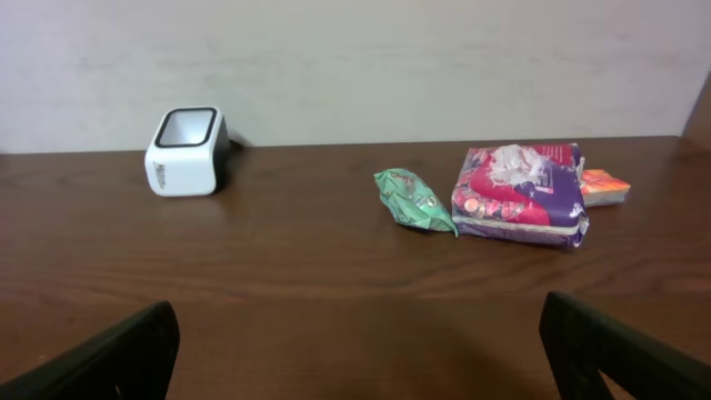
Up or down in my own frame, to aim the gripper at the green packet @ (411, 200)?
down
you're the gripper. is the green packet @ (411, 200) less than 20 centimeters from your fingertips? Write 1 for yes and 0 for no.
0
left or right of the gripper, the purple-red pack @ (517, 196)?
right
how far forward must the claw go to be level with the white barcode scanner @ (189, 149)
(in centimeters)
36.4 centimeters
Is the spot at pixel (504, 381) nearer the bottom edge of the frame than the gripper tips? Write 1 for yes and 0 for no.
1
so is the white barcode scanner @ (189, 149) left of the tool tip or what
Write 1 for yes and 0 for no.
1
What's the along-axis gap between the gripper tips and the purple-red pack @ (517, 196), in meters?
0.257 meters
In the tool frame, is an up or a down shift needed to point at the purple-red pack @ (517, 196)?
down
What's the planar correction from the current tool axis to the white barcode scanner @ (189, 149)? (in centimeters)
left: 20.8 centimeters; down: 6.1 centimeters
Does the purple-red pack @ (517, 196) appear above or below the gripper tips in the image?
above
